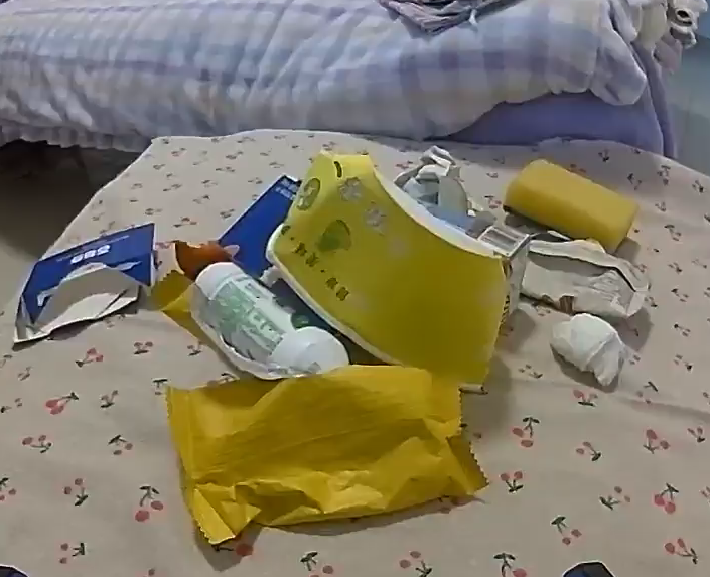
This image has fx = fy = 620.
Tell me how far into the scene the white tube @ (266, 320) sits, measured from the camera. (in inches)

11.5

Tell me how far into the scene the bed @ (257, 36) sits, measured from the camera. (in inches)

26.3

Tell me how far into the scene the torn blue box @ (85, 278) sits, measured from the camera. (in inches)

14.0

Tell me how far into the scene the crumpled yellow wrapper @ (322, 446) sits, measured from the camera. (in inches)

9.7

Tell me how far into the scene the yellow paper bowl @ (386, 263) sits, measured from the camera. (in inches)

10.7

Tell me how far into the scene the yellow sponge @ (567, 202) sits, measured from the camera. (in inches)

16.2

